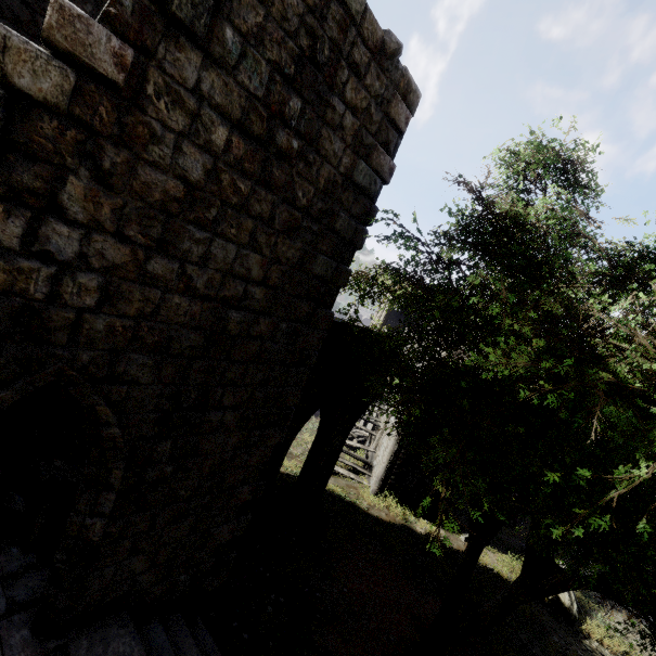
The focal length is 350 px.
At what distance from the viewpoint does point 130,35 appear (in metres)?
3.04

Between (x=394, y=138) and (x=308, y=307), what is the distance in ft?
11.0

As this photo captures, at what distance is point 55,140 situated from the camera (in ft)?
9.69

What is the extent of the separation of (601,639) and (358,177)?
15598mm

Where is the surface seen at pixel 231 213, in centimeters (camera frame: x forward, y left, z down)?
(438, 122, -145)

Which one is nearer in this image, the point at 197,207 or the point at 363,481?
the point at 197,207

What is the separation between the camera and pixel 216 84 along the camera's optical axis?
3691 mm

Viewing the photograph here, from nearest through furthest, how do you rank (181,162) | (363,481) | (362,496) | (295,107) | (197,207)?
(181,162) → (197,207) → (295,107) → (362,496) → (363,481)

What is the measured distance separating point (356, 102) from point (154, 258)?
3746 mm

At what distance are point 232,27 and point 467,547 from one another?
9.89 m

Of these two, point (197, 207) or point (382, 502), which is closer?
point (197, 207)

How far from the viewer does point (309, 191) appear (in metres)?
5.16

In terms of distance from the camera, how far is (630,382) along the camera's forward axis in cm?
296

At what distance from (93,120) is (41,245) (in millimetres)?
1219

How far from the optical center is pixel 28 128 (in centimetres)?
281

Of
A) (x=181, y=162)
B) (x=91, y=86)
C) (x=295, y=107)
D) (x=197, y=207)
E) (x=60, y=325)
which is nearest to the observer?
(x=91, y=86)

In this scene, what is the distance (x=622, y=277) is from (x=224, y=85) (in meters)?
6.82

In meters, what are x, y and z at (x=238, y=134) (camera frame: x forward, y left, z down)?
(4.07, 1.06, -2.28)

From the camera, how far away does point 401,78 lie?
223 inches

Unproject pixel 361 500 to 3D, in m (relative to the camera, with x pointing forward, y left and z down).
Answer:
(14.26, -1.38, 7.05)

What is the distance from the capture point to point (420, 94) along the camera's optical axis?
20.2 feet

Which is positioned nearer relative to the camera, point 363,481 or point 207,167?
point 207,167

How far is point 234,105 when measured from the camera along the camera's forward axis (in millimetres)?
3915
